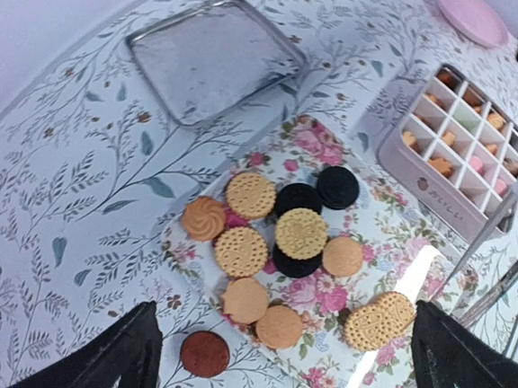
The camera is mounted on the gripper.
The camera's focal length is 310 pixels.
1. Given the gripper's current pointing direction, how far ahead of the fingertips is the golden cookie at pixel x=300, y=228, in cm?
16.3 centimetres
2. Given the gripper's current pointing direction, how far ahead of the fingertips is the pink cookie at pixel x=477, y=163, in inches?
9.4 inches
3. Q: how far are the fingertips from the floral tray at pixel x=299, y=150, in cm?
24.9 centimetres
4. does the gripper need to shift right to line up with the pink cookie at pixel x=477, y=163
yes
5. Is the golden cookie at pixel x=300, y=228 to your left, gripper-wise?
no
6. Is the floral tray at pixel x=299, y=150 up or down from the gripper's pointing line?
down
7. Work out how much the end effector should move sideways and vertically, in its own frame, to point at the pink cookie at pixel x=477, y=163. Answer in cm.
right by 23.6 centimetres, down by 4.9 centimetres
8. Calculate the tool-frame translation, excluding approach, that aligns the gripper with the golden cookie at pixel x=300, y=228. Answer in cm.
right by 1.3 centimetres, down by 8.1 centimetres
